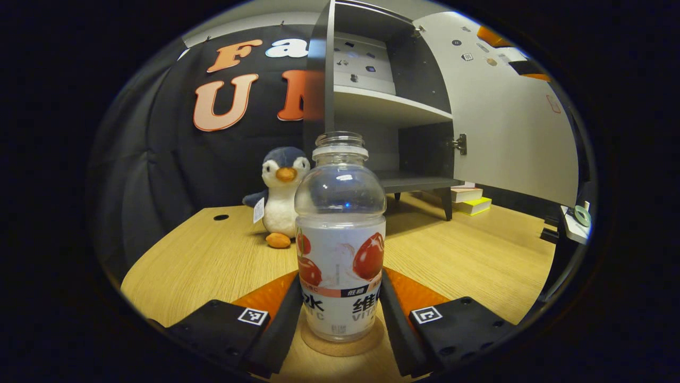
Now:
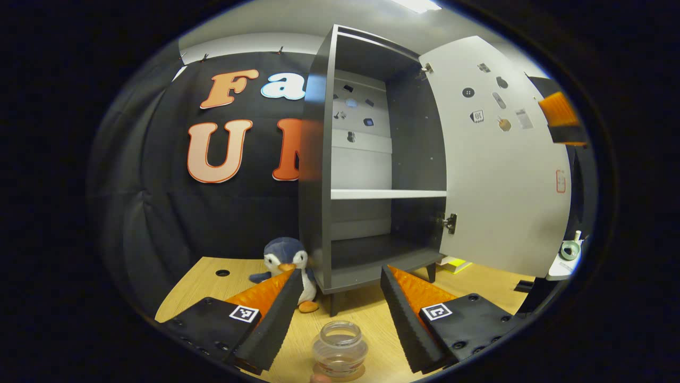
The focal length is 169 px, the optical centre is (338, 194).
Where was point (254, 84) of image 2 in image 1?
[258, 49]
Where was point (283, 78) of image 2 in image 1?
[287, 43]
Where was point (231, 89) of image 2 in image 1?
[237, 55]
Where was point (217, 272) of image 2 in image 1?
[214, 217]
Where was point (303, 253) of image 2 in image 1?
[305, 160]
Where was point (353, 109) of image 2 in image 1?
[355, 59]
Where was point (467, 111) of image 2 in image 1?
[458, 54]
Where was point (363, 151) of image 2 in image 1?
[367, 90]
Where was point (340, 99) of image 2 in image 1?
[342, 51]
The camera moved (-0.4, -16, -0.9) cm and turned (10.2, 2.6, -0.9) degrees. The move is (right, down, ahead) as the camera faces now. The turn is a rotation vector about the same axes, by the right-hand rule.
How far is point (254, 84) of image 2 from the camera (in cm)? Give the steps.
In image 1: (258, 49)
Lens distortion: too large to triangulate
Depth ≈ 62.2 cm
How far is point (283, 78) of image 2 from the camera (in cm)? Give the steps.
In image 1: (287, 43)
Lens distortion: too large to triangulate
Depth ≈ 67.6 cm
